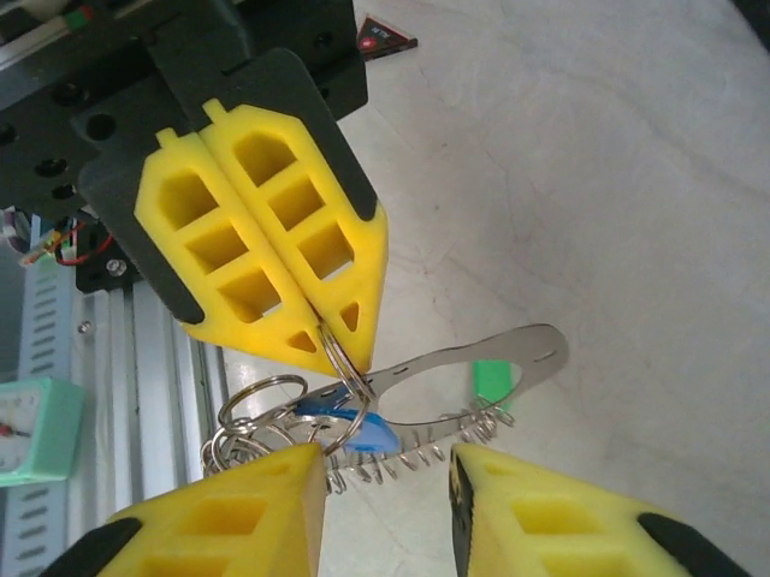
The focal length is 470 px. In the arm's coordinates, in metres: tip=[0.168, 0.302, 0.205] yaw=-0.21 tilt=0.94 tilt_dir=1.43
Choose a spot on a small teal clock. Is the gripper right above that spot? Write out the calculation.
Small teal clock: at (41, 409)
Going straight down, the gripper lands at: (419, 512)
Gap right in the picture ~ -0.229 m
Gap up in the picture ~ 0.058 m
Picture right, in the arm's axes = (cos(yaw), sin(yaw)) = (cos(-0.21), sin(-0.21)) = (0.978, -0.208)
Picture up, in the arm's axes = (-sin(yaw), cos(yaw)) = (0.208, 0.978)
Move = gap right * picture right + gap up * picture up = -0.229 * (0.978, -0.208) + 0.058 * (0.208, 0.978) = (-0.212, 0.104) m
New position = tip + move = (0.168, 0.302) + (-0.212, 0.104) = (-0.044, 0.406) m
Length of the move = sqrt((-0.212)**2 + 0.104**2) = 0.236 m
Lined up (within 0.02 m)? 0.236 >= 0.02, so no
